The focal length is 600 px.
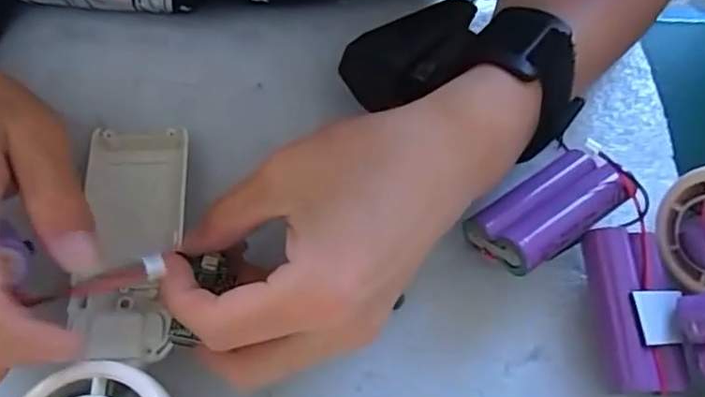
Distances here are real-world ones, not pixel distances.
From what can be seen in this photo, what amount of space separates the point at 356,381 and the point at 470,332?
0.05 metres

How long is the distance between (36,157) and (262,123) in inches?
4.45

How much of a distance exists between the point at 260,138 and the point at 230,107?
2.0cm

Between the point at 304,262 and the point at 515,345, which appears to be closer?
the point at 304,262

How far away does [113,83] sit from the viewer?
27.6 centimetres

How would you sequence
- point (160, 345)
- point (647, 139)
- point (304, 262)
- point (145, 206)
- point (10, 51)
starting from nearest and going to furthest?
point (304, 262) < point (160, 345) < point (145, 206) < point (10, 51) < point (647, 139)

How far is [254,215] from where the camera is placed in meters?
0.21

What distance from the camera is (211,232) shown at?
0.22 m

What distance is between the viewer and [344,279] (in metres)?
0.19

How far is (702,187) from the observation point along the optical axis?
0.866 ft

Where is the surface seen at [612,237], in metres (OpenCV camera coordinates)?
(0.107, 0.016, 0.258)

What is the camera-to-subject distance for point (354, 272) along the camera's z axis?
0.19 m

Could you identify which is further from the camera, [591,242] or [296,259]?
[591,242]

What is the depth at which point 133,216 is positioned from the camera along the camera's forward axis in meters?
0.25

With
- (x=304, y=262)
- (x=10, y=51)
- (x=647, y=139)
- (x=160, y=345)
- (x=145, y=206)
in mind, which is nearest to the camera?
(x=304, y=262)

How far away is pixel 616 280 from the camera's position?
0.25 metres

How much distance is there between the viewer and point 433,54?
26.0cm

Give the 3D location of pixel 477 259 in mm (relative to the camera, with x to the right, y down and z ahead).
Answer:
(54, 27, 268)

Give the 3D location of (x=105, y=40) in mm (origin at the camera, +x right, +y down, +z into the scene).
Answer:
(-119, -76, 278)

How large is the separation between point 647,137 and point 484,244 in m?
0.11

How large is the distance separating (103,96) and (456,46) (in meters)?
0.16

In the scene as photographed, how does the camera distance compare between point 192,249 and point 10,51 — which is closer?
point 192,249

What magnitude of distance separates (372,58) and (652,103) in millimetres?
153
